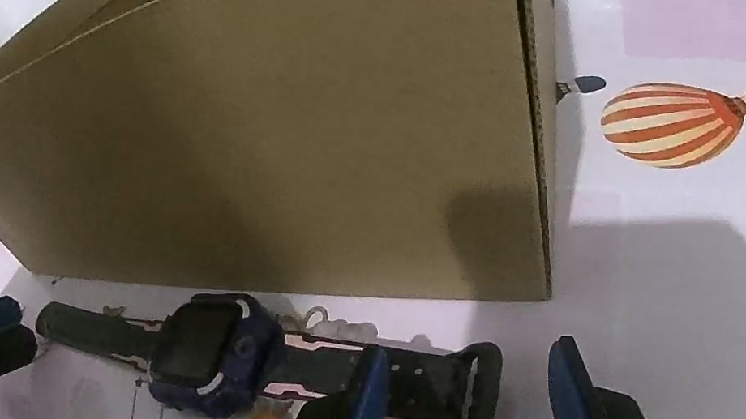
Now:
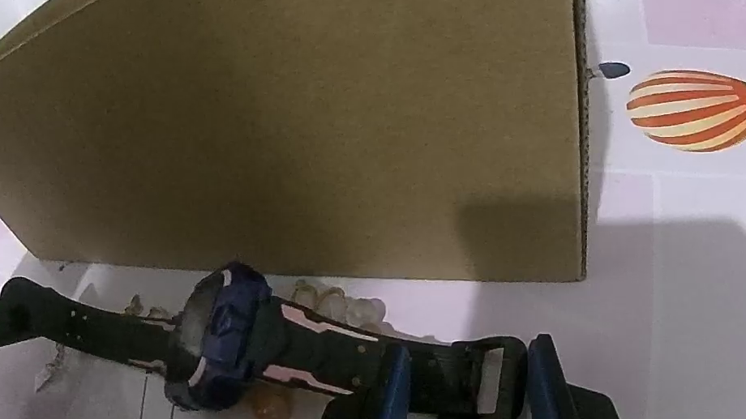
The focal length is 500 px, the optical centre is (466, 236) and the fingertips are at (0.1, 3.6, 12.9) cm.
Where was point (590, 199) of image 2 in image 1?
[555, 220]
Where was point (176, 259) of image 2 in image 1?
[164, 278]
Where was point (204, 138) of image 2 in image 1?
[181, 165]
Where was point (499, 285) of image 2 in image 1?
[470, 303]
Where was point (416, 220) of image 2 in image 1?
[386, 242]
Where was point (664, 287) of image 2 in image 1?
[630, 306]
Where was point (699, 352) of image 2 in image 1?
[664, 372]
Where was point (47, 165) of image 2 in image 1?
[35, 186]
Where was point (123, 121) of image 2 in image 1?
[104, 146]
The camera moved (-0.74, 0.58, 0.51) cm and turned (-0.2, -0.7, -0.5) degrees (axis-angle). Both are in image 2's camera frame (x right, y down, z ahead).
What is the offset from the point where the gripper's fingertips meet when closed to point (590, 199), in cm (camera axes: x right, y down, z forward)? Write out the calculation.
Match in image 1: (555, 220)
Lens distortion: too large to triangulate
Depth by eye ≈ 16.7 cm
Right of the camera = (x - centre x) · depth / focal length = (590 - 466) · 16.7 / 500 = 4.1 cm
Down from the camera = (y - centre y) · depth / focal length = (199 - 236) · 16.7 / 500 = -1.2 cm
From the fingertips = (right, down, depth) - fingertips = (4.1, -1.2, 16.7) - (0.1, 3.6, 12.9) = (4.0, -4.8, 3.8) cm
Would closing now pinch that exact spot? no
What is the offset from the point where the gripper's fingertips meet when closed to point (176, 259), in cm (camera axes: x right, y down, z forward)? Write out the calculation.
Match in image 1: (164, 278)
Lens distortion: too large to triangulate
Depth by eye ≈ 17.4 cm
Right of the camera ≈ -11.5 cm
Down from the camera ≈ 0.9 cm
From the fingertips = (right, down, depth) - fingertips = (-11.5, 0.9, 17.4) - (0.1, 3.6, 12.9) = (-11.6, -2.7, 4.5) cm
Would closing now pinch that exact spot? no
